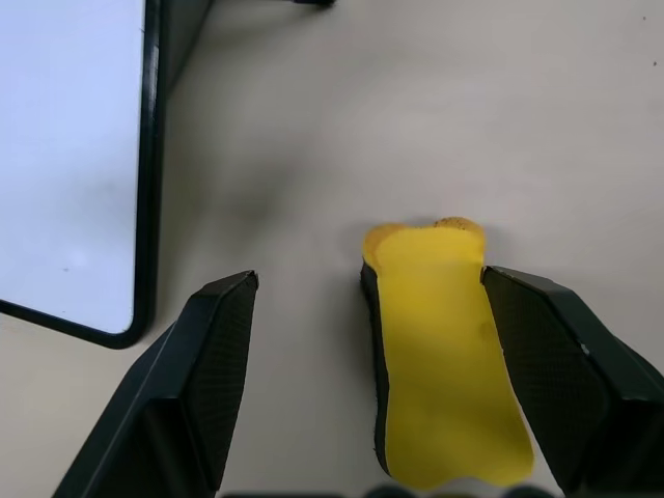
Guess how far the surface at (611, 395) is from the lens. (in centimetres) Approximately 6.0 cm
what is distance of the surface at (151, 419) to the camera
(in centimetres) Approximately 6.0 cm
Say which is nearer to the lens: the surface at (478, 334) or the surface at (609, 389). The surface at (609, 389)
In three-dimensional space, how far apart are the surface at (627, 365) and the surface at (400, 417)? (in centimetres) Approximately 5.3 cm
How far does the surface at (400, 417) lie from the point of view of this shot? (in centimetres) Approximately 10.1 cm
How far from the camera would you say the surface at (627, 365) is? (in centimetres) Approximately 6.2 cm
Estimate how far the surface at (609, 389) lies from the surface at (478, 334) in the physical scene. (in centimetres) Approximately 4.4 cm
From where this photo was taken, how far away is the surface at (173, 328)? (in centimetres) Approximately 7.1 cm
